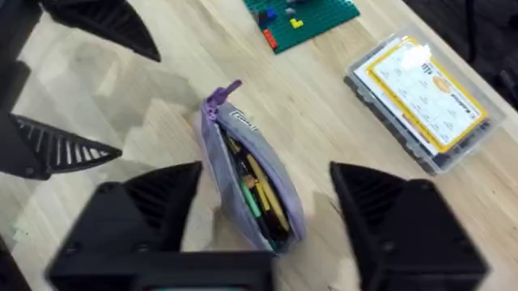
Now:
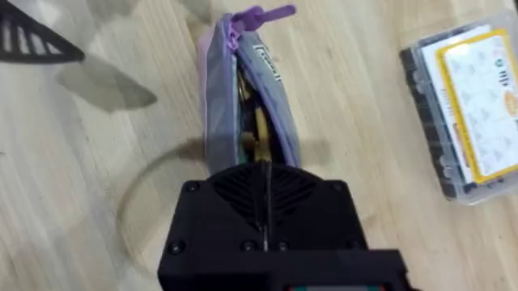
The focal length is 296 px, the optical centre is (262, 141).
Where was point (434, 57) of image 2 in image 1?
[366, 74]
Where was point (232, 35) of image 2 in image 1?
[210, 111]
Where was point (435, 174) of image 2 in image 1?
[411, 158]
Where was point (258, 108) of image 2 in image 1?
[248, 155]
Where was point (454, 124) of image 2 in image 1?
[403, 115]
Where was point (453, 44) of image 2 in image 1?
[377, 60]
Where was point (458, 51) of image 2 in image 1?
[382, 63]
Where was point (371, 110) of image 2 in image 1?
[339, 127]
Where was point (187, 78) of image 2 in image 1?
[193, 153]
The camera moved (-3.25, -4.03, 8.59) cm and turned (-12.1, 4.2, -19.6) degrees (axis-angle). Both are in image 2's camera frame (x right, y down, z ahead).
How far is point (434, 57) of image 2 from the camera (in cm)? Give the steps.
In image 1: (366, 74)
Lens distortion: small
With the camera's turn undone = (366, 74) rotated by (12.1, -4.2, 19.6) degrees = (375, 46)
Parallax in x = 375 - 434 = -59 px
Pixels from centre = 375 - 262 = 113 px
Depth = (focal length * move right - pixels from centre * move ahead) / parallax = (296 * (-3.25) - 113 * 8.59) / (-59) = (-962 - 970.67) / (-59) = -1932.67 / (-59) = 32.8 cm
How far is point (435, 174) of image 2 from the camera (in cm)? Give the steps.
In image 1: (411, 158)
Lens distortion: small
With the camera's turn undone = (411, 158) rotated by (12.1, -4.2, 19.6) degrees = (381, 141)
Parallax in x = 381 - 435 = -54 px
Pixels from centre = 381 - 262 = 119 px
Depth = (focal length * move right - pixels from centre * move ahead) / parallax = (296 * (-3.25) - 119 * 8.59) / (-54) = (-962 - 1022.21) / (-54) = -1984.21 / (-54) = 36.7 cm
